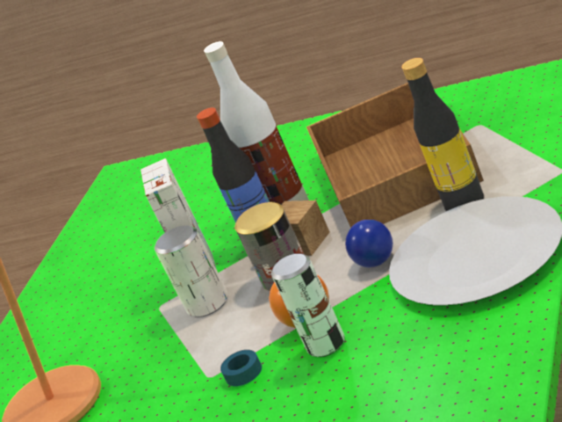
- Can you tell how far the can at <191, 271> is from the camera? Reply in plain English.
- The can at <191, 271> sits about 1.9 m away.
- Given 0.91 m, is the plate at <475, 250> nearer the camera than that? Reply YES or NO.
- NO.
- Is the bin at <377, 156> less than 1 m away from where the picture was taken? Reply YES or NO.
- NO.
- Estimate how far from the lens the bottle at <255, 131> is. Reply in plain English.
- Looks like 2.0 m.
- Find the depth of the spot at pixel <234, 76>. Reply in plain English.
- It's 2.0 m away.
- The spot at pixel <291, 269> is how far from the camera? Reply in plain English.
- That's 1.7 m.
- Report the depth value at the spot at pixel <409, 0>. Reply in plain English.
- 4.5 m or so.
